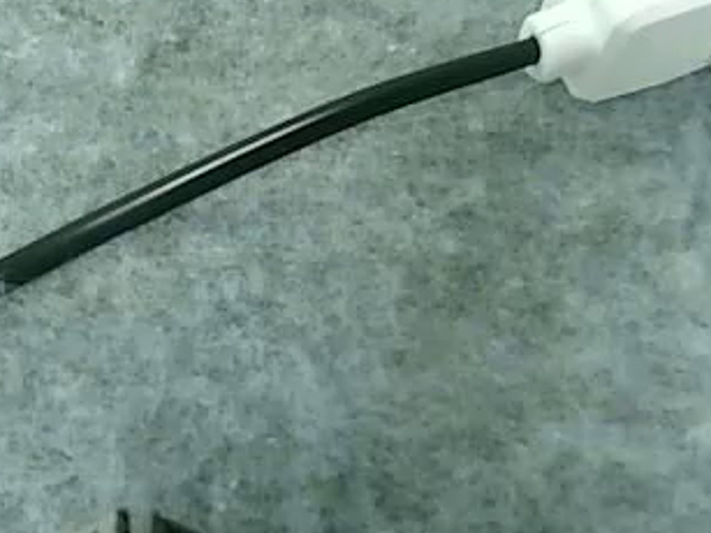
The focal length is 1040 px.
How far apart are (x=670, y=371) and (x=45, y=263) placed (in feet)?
0.316

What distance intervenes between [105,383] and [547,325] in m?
0.068

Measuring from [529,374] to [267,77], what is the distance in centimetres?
6.4

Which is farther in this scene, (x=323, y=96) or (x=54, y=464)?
(x=323, y=96)

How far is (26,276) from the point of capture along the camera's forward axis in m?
0.160

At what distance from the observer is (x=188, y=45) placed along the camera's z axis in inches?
6.93

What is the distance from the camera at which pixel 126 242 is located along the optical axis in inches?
6.43

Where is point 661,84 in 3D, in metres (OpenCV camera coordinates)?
(0.048, -0.029, 0.177)

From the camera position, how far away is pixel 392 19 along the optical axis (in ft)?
0.588

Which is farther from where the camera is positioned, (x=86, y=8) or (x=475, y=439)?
(x=86, y=8)

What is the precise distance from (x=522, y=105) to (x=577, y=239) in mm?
24

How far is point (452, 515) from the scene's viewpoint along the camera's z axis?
0.151m

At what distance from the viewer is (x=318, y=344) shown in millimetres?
159

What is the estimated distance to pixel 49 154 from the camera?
0.168m

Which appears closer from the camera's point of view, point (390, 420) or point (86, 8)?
point (390, 420)

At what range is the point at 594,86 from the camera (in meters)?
0.170

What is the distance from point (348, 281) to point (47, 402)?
0.050 metres

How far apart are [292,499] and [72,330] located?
1.69 inches

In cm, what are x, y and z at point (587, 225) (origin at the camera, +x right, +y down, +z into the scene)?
(3.5, -0.6, 16.8)

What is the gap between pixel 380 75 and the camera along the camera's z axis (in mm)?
176

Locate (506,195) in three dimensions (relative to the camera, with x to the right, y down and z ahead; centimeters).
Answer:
(2.3, -1.1, 16.9)
